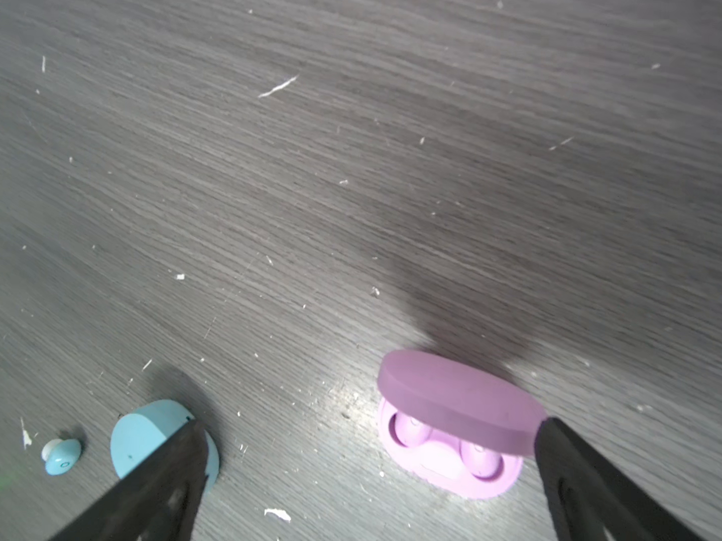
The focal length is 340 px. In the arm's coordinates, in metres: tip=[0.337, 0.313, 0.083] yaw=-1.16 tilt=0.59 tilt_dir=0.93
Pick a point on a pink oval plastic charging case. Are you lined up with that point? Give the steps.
Pink oval plastic charging case: at (458, 420)
Going straight down, the gripper lands at: (397, 408)
Error right in the picture ≈ 0.019 m
Error up in the picture ≈ -0.001 m
Picture right, in the arm's axes = (cos(yaw), sin(yaw)) = (cos(-1.16), sin(-1.16)) = (0.399, -0.917)
Picture up, in the arm's axes = (-sin(yaw), cos(yaw)) = (0.917, 0.399)
Move = error right * picture right + error up * picture up = 0.019 * (0.399, -0.917) + (-0.001) * (0.917, 0.399) = (0.007, -0.018) m
New position = tip + move = (0.337, 0.313) + (0.007, -0.018) = (0.344, 0.295) m
Length of the move = sqrt(0.007^2 + (-0.018)^2) = 0.019 m
Lined up (within 0.02 m)? 0.019 < 0.02, so yes
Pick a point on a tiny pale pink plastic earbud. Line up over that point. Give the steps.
Tiny pale pink plastic earbud: at (481, 460)
Going straight down, the gripper lands at: (397, 408)
Error right in the picture ≈ 0.027 m
Error up in the picture ≈ -0.024 m
Picture right, in the arm's axes = (cos(yaw), sin(yaw)) = (cos(-1.16), sin(-1.16)) = (0.399, -0.917)
Picture up, in the arm's axes = (-sin(yaw), cos(yaw)) = (0.917, 0.399)
Move = error right * picture right + error up * picture up = 0.027 * (0.399, -0.917) + (-0.024) * (0.917, 0.399) = (-0.011, -0.034) m
New position = tip + move = (0.337, 0.313) + (-0.011, -0.034) = (0.326, 0.279) m
Length of the move = sqrt((-0.011)^2 + (-0.034)^2) = 0.036 m
Lined up to begin with (within 0.02 m)? 0.036 >= 0.02, so no
